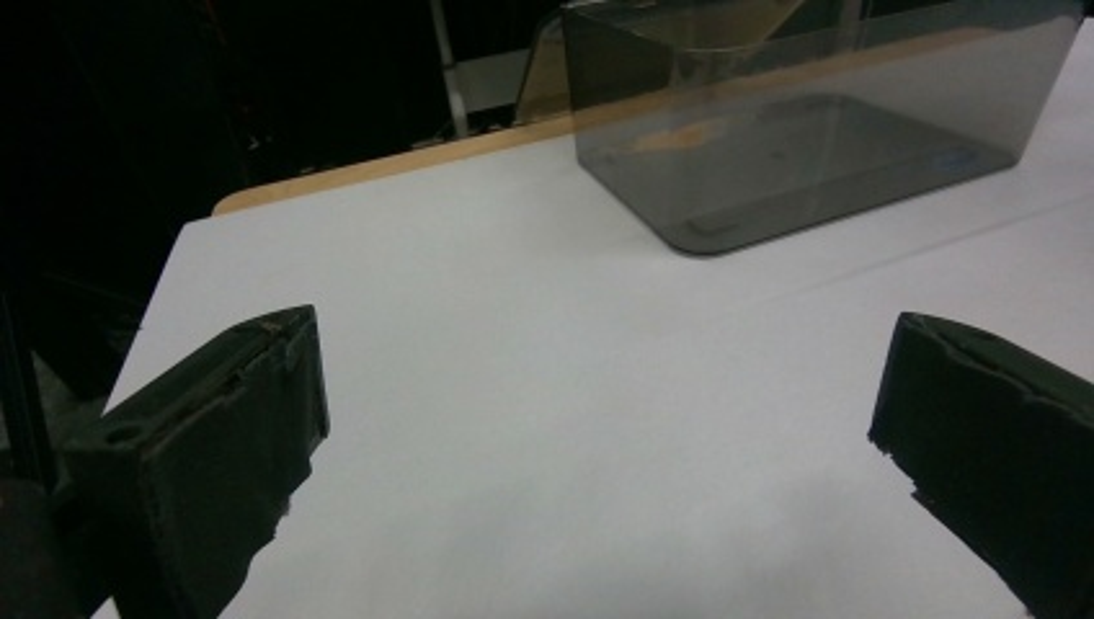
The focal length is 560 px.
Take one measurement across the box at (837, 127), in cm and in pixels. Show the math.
Real span ≈ 25.2 cm
Endpoints: (576, 127), (1033, 127)
Span in the image = 1033 − 576 = 457 px
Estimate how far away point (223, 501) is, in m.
0.063
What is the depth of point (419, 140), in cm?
164.4
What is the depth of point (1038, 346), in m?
0.210
